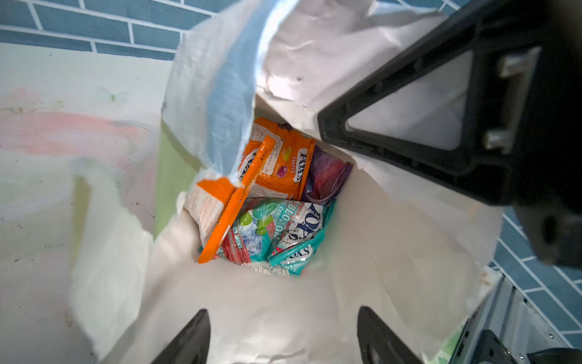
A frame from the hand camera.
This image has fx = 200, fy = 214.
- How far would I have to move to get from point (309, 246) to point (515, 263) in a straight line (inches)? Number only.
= 23.6
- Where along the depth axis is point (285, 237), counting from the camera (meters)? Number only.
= 0.223
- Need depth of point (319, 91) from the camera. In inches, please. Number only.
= 3.5
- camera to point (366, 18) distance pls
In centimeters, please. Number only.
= 6.9
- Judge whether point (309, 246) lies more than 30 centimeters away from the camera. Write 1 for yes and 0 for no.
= 0
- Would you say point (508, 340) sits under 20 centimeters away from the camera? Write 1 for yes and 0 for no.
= 0
